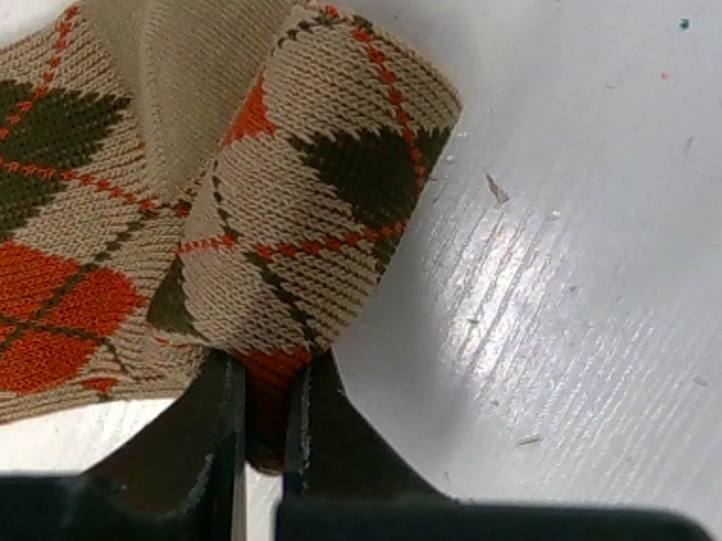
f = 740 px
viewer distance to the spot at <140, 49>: 140 millimetres
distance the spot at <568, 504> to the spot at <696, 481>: 29 millimetres
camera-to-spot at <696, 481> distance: 171 millimetres
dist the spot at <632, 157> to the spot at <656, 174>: 6 millimetres
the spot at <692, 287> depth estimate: 160 millimetres
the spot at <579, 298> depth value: 162 millimetres
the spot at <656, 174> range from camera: 154 millimetres
